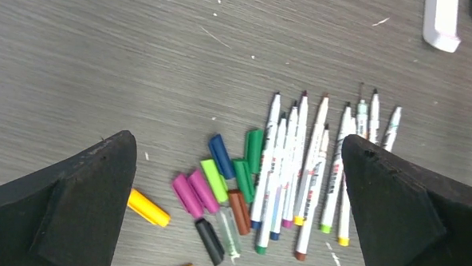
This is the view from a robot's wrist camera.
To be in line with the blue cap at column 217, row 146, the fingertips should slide 22 millimeters left.
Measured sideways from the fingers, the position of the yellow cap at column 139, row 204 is 86 millimeters left.
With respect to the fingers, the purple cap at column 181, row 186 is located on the left.
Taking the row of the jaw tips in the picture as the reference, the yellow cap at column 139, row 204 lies below it.
